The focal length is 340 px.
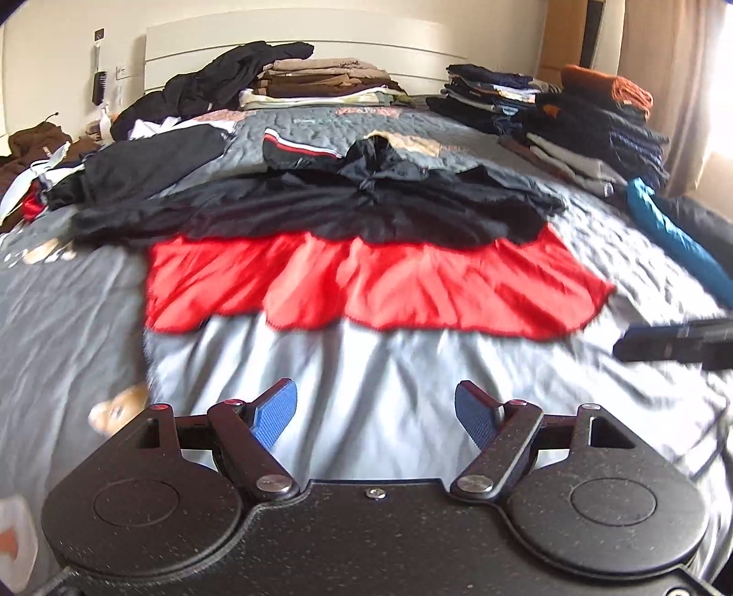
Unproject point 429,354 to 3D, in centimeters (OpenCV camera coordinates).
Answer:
(3.8, 3.5, 23.4)

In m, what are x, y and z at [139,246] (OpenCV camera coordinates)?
(-0.260, -0.063, 0.310)

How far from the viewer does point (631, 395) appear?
213 millimetres

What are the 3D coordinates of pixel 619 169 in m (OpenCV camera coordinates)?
(0.537, -0.294, 0.569)

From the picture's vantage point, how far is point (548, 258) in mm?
372

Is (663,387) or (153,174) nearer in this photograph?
(663,387)

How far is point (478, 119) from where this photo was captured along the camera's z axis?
1076mm

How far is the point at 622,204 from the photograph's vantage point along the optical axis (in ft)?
1.861

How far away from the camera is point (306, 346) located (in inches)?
9.12

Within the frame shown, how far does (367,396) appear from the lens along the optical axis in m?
0.203

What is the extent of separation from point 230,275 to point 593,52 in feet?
7.242

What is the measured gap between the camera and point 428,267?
328mm

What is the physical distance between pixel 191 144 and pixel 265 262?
1.346 ft

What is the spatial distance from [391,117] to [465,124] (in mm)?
291

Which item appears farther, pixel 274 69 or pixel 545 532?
pixel 274 69

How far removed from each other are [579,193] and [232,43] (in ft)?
5.266

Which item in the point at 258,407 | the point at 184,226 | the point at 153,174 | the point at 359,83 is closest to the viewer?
the point at 258,407

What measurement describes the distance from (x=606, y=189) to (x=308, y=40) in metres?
1.491

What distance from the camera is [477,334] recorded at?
255 millimetres

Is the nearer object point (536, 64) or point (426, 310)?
point (426, 310)

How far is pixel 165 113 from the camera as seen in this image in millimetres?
968

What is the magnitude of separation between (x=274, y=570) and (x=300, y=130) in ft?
3.029

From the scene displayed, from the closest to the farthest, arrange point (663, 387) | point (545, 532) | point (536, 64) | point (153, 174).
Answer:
1. point (545, 532)
2. point (663, 387)
3. point (153, 174)
4. point (536, 64)
